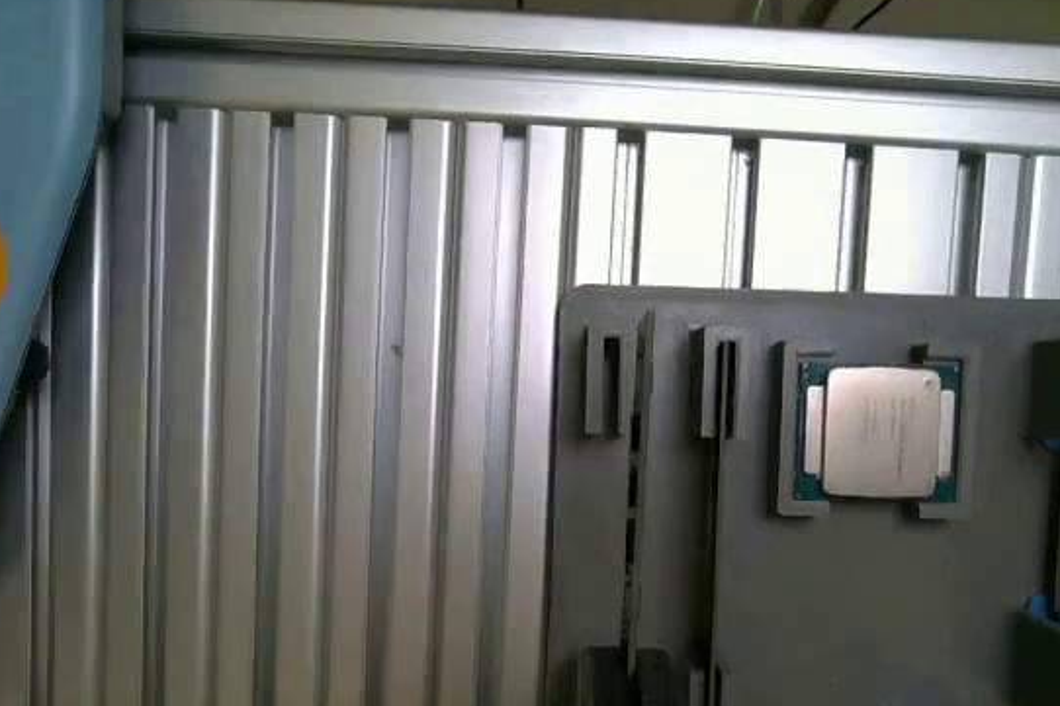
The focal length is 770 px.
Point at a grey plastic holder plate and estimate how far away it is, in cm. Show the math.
Pixel: (857, 607)
Opposite edges: (554, 513), (1047, 531)
Size in the image = √((1047 - 554)² + (531 - 513)²) = 493 px
Real size ≈ 17.1 cm
Distance = focal length · real size / size in the image = 770 · 17.1 / 493 = 26.7 cm
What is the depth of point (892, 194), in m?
0.266
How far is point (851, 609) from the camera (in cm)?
26.5
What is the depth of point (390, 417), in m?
0.272
